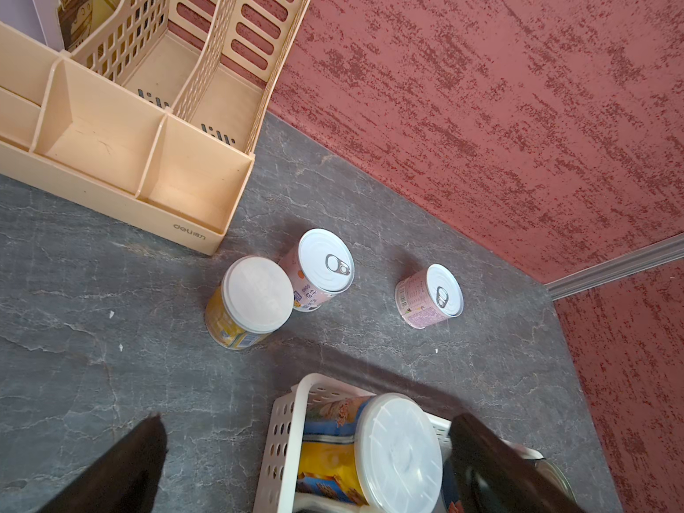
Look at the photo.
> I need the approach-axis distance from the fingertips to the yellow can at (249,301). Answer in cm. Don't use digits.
Fifteen centimetres
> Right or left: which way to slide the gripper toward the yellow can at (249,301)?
Left
